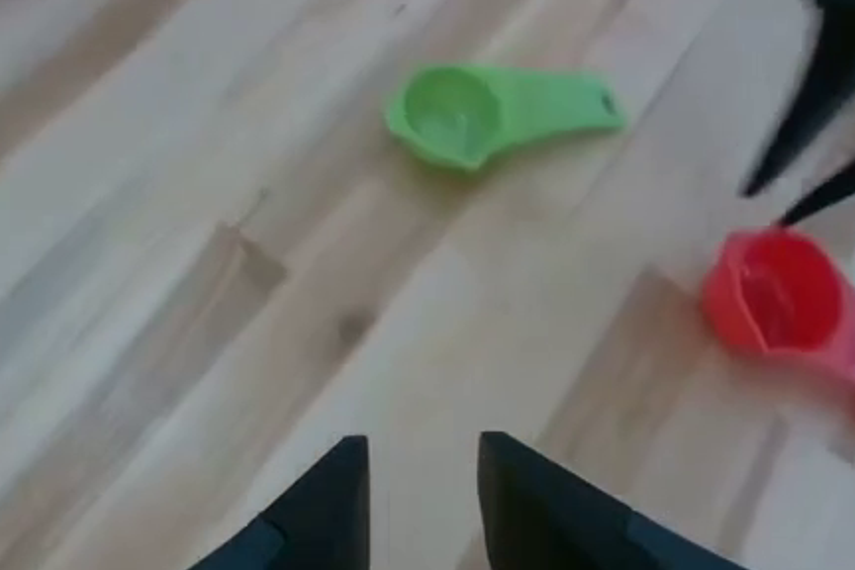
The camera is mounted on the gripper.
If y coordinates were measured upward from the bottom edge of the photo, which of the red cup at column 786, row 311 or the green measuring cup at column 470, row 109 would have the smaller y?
the red cup

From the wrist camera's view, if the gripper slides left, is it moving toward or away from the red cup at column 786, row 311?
away from

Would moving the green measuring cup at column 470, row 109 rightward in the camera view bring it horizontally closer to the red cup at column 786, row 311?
yes

